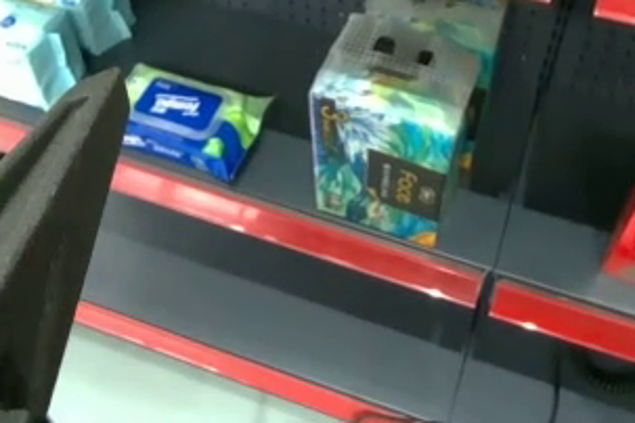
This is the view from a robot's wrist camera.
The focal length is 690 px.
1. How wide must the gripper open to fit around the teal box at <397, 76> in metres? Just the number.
0.133
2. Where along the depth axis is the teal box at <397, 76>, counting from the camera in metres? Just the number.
0.605
